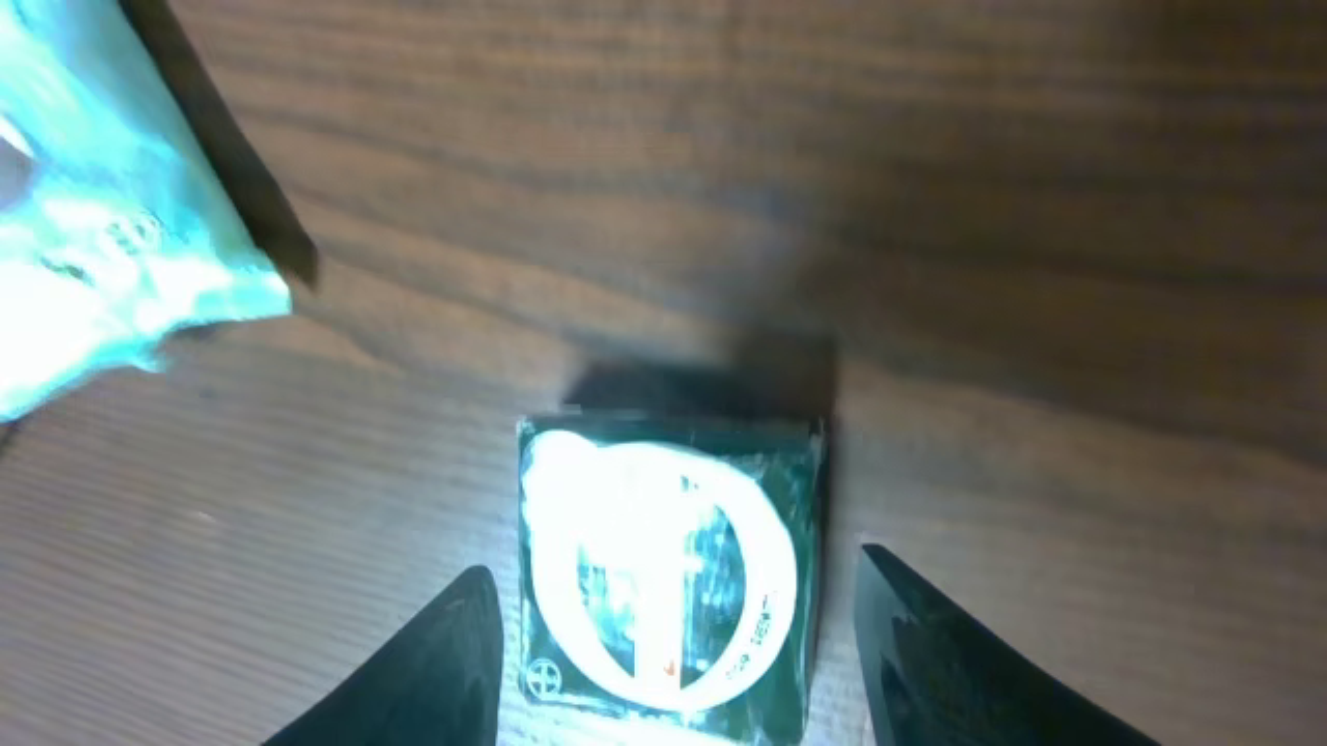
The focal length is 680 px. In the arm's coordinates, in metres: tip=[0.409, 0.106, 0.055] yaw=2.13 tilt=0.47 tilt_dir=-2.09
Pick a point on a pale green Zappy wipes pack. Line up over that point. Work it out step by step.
Pale green Zappy wipes pack: at (131, 260)
Where the gripper would land: (686, 570)
Error right in the picture ≈ -0.134 m
Error up in the picture ≈ 0.059 m
Picture right, in the arm's axes = (cos(yaw), sin(yaw)) = (cos(2.13), sin(2.13)) = (-0.531, 0.848)
Picture up, in the arm's axes = (-sin(yaw), cos(yaw)) = (-0.848, -0.531)
Move = error right · picture right + error up · picture up = -0.134 · (-0.531, 0.848) + 0.059 · (-0.848, -0.531) = (0.021, -0.145) m
New position = tip + move = (0.409, 0.106) + (0.021, -0.145) = (0.430, -0.039) m
Distance to move = √(0.021² + (-0.145)²) = 0.147 m
Already lined up (within 0.02 m)? 0.147 ≥ 0.02, so no
